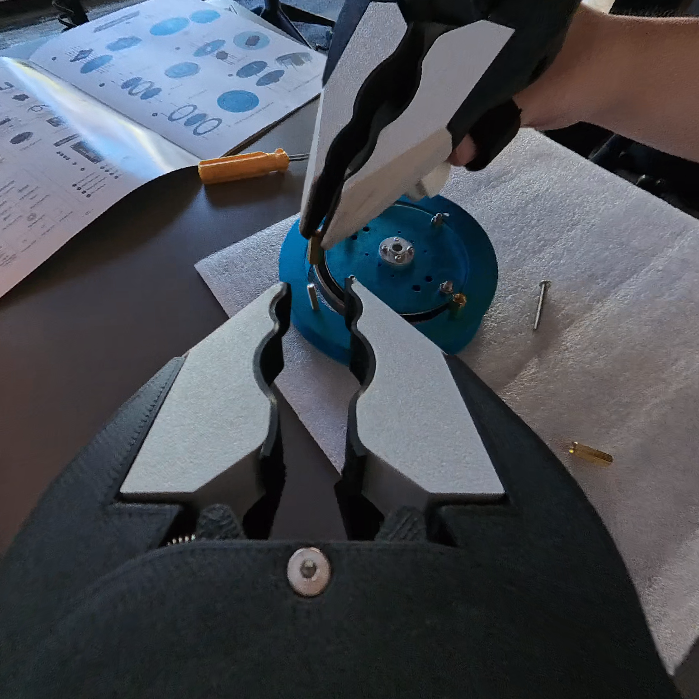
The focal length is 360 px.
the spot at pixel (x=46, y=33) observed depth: 178cm.
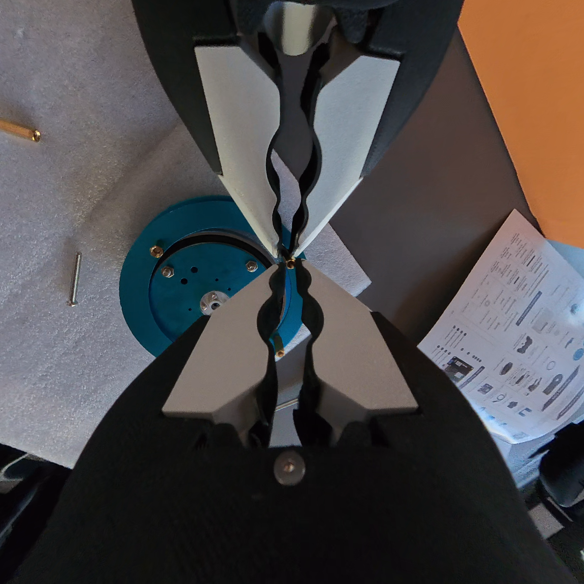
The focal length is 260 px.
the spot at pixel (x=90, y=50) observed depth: 13cm.
